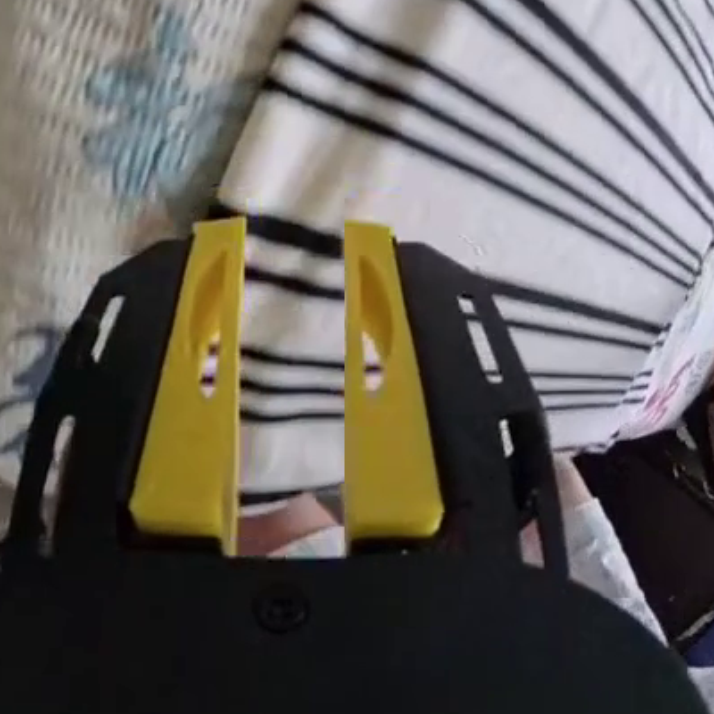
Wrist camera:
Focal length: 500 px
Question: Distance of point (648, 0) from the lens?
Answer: 10in

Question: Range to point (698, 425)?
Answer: 38in

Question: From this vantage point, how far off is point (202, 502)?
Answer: 3in

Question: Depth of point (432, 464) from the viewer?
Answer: 3in

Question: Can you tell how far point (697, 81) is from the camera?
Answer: 13in

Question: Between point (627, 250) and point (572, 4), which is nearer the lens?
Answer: Point (572, 4)

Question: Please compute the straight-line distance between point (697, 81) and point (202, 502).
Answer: 18in

